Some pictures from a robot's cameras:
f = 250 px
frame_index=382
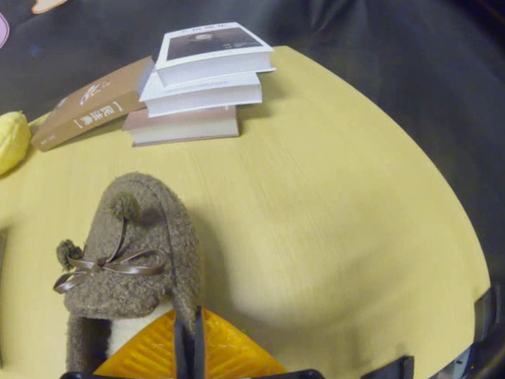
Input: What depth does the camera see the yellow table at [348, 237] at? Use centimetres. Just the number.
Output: 25.8
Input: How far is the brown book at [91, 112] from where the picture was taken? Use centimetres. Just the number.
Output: 33.8
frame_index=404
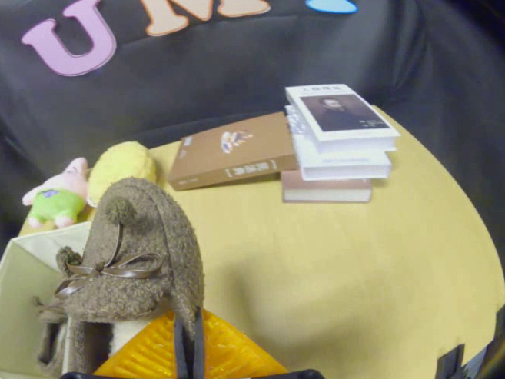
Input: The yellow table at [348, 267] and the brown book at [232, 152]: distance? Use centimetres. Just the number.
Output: 32.9
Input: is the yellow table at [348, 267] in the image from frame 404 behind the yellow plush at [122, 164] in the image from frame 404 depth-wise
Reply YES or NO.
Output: NO
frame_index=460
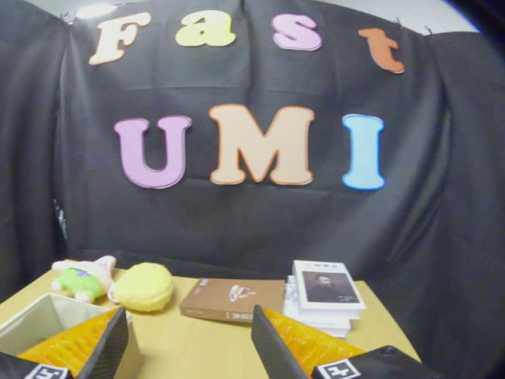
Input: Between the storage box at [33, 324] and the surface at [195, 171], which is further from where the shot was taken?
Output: surface at [195, 171]
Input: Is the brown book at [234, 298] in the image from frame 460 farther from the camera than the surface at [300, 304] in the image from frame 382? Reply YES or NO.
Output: YES
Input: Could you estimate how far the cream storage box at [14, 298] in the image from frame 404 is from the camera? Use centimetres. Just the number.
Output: 22.1
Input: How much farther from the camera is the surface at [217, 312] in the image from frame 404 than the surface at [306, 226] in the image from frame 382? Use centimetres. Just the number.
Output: 6.5
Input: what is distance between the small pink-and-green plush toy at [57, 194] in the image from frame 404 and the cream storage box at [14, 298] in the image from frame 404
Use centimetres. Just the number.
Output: 31.3
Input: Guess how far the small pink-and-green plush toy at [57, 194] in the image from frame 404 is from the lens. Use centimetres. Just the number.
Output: 45.7
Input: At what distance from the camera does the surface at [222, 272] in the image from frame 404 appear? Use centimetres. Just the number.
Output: 38.3
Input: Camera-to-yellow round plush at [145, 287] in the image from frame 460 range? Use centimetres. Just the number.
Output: 54.5
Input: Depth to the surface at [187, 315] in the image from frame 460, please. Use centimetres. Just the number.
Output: 56.1
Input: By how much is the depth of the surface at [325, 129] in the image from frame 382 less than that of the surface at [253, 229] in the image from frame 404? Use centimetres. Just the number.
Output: 7.7
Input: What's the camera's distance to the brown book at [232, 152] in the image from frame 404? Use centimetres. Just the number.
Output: 50.9
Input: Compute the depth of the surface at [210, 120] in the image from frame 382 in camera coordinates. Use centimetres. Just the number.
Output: 32.9
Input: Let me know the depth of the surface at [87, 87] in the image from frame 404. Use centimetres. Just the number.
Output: 63.9
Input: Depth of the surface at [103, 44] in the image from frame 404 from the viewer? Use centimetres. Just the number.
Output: 54.9
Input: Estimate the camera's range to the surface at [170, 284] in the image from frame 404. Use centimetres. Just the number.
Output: 12.2
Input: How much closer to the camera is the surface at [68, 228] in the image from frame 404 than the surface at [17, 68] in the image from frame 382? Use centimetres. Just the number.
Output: 16.6
